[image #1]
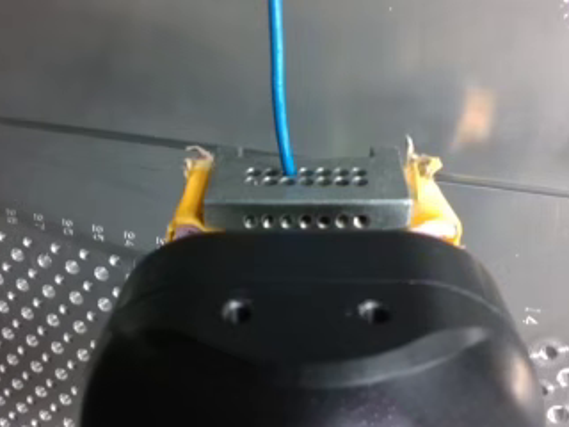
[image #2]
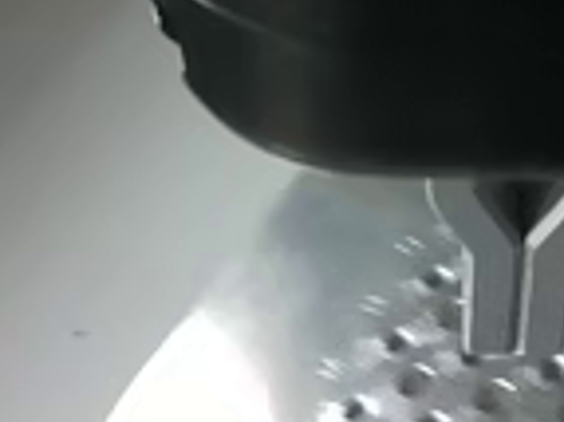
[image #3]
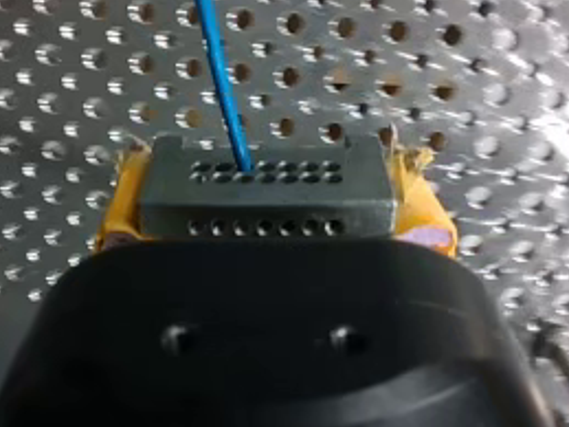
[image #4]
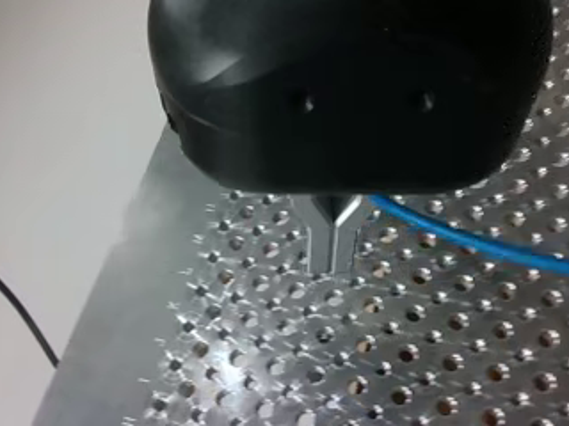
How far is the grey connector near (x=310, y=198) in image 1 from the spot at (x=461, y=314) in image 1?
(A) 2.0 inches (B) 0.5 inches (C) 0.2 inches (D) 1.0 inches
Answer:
A
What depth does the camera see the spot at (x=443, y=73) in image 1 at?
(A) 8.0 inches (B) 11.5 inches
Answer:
A
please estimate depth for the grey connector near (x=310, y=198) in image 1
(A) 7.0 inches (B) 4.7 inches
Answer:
B
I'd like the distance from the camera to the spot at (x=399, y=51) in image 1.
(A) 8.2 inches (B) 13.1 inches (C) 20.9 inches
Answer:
A
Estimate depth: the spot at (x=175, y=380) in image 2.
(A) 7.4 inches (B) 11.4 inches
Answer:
B
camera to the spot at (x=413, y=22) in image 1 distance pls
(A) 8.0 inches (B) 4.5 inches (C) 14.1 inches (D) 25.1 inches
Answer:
A
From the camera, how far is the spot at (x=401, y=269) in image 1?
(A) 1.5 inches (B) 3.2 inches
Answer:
B
